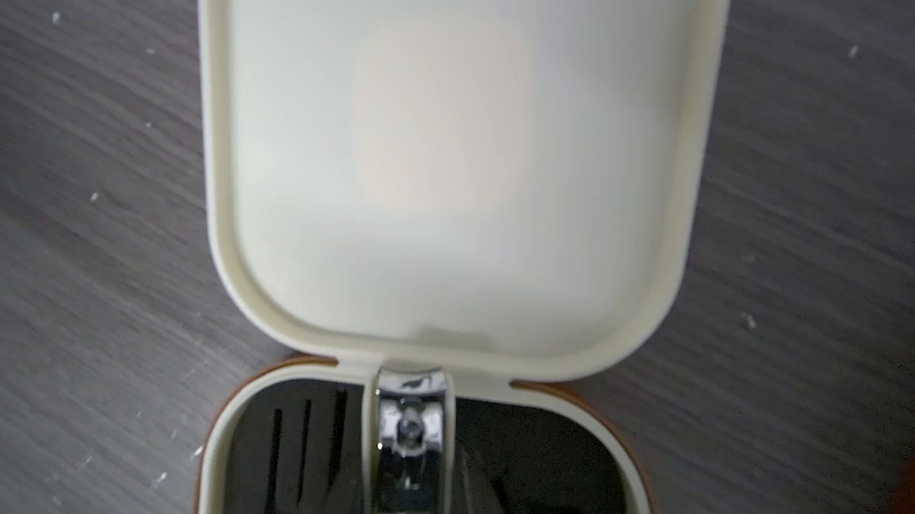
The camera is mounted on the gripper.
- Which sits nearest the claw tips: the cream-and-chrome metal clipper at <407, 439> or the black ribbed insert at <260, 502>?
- the cream-and-chrome metal clipper
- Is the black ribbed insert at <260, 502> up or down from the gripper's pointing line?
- down
